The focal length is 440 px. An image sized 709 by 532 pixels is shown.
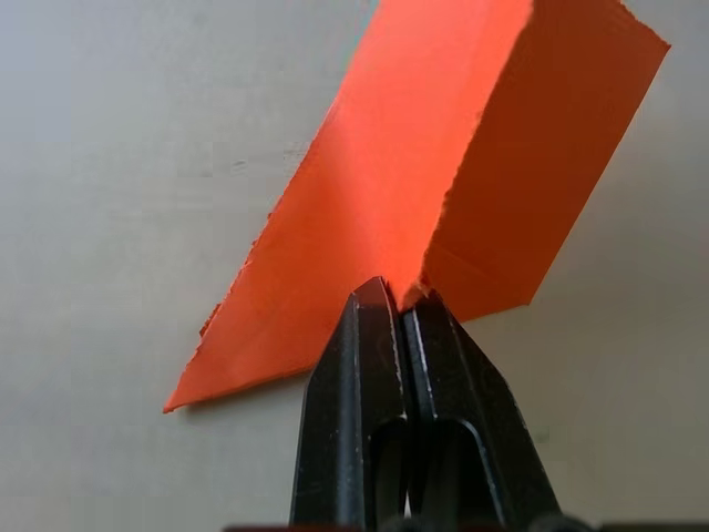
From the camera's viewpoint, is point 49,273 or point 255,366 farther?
point 49,273

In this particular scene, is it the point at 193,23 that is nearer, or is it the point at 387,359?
the point at 387,359

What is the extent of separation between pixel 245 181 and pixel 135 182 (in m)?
0.037

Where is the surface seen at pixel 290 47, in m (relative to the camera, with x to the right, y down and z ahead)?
(-0.024, -0.081, 0.162)

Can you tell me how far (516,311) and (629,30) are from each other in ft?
0.220

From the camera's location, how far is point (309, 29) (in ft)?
0.542

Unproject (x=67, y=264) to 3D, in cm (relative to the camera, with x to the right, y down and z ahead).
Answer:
(-8.6, 0.0, 12.9)

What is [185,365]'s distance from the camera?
0.370 ft

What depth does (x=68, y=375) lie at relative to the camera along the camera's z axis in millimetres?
114

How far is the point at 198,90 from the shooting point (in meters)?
0.156

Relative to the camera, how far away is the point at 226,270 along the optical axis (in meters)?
0.123

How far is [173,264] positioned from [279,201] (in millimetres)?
36

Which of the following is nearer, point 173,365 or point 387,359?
point 387,359

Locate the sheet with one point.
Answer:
(443, 166)

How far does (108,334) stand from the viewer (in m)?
0.119

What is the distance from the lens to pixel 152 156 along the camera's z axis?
0.145 meters

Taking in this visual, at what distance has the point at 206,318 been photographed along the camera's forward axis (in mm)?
117

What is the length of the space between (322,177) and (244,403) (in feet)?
0.215
